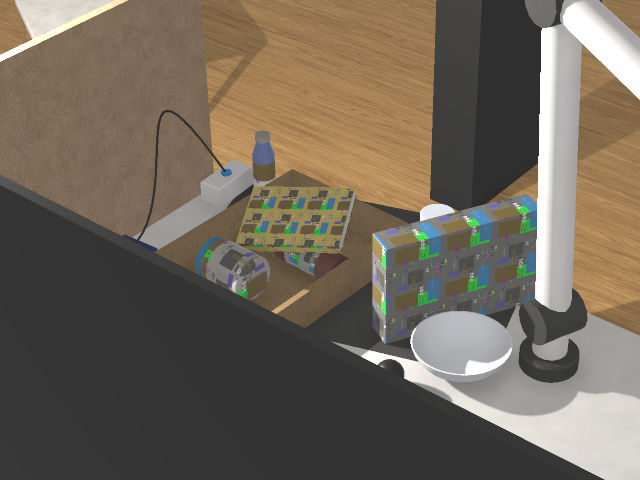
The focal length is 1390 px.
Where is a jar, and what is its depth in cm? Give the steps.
Pixel: (233, 267)
Edge pixels: (199, 250), (266, 283)
Size in pixels = √((266 − 199)² + (283 − 250)²) = 75 px
Actual size ≈ 13.9 cm
Distance = focal length × actual size ÷ size in pixels = 1390 × 13.9 ÷ 75 = 257.6 cm
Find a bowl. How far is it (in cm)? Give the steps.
Pixel: (461, 345)
Edge pixels: (411, 346), (511, 346)
Size in pixels = 511 − 411 = 100 px
Actual size ≈ 17.2 cm
Distance = focal length × actual size ÷ size in pixels = 1390 × 17.2 ÷ 100 = 239.1 cm
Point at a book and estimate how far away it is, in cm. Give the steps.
Pixel: (297, 219)
Edge pixels: (244, 217), (349, 220)
Size in pixels = √((349 − 244)² + (220 − 217)²) = 105 px
Actual size ≈ 20.8 cm
Distance = focal length × actual size ÷ size in pixels = 1390 × 20.8 ÷ 105 = 275.4 cm
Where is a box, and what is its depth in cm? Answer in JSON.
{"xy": [454, 265], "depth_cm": 243.6}
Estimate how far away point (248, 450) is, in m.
2.080
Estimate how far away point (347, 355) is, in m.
1.834
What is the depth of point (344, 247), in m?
2.713
